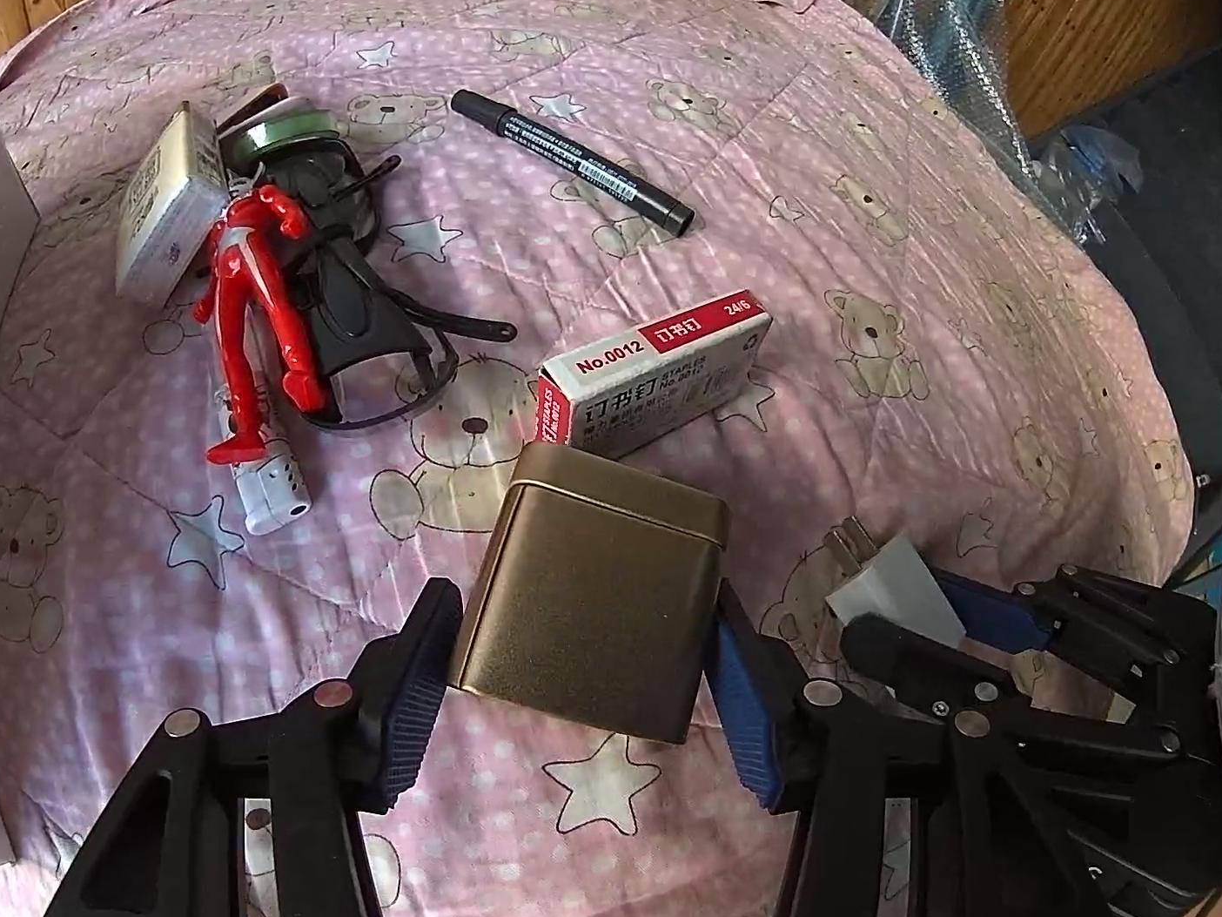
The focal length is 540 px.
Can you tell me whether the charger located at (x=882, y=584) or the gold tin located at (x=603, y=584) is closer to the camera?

The gold tin.

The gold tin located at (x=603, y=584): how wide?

4.5 centimeters.

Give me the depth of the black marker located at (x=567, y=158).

21.2 centimeters.

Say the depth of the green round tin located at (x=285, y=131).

16.3 centimeters.

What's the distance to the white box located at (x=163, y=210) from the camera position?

12.5 centimeters.

